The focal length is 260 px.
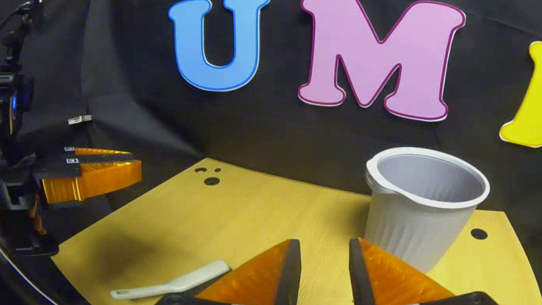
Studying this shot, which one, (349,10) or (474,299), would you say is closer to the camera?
(474,299)

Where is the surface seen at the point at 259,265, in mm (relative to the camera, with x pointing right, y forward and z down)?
(-9, 118, 66)

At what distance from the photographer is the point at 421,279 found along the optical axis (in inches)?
3.33

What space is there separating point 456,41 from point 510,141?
305 millimetres

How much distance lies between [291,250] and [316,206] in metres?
0.56

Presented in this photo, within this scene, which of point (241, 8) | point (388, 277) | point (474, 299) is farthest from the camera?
point (241, 8)

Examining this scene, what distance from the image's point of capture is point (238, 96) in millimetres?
652

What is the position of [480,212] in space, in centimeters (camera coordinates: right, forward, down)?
(60.2, 53.0, 22.3)

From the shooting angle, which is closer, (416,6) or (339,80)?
(416,6)

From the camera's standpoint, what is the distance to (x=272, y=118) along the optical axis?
644mm

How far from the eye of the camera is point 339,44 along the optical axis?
460mm

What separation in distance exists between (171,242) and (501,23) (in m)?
0.94

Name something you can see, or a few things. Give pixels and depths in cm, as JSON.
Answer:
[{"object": "small wooden desktop", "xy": [230, 231], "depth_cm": 59.2}]

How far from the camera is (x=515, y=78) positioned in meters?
0.31

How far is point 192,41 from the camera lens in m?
0.61

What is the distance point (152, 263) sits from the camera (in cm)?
49.8

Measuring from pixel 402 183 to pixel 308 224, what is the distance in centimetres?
26.1

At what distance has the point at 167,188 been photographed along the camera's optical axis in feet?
2.54
